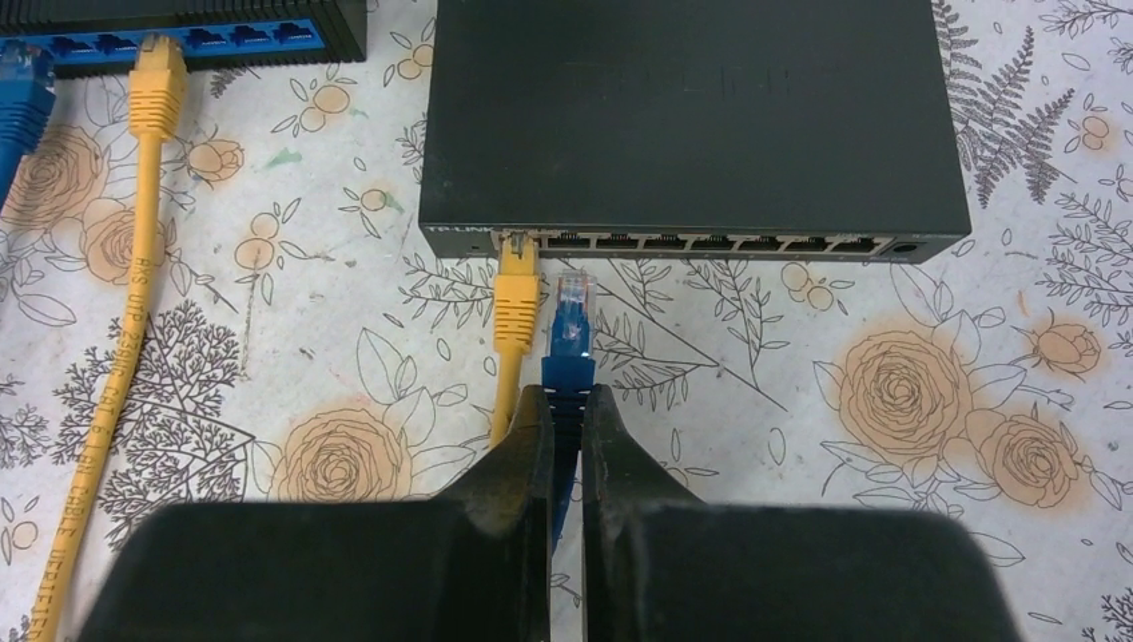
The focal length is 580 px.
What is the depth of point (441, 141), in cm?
17.0
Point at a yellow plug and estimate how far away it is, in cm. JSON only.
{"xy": [516, 286], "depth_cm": 16.6}
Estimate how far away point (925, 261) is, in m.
0.18
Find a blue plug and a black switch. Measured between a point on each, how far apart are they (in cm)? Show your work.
Blue plug: pixel (572, 314), depth ≈ 14.2 cm
Black switch: pixel (696, 121), depth ≈ 17.2 cm
Difference in the image plane ≈ 6.9 cm
Depth difference = 17.2 - 14.2 = 3.0 cm
Distance = √(difference in the image plane² + depth difference²) = √(6.9² + 3.0²) = 7.5 cm
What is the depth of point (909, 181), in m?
0.17
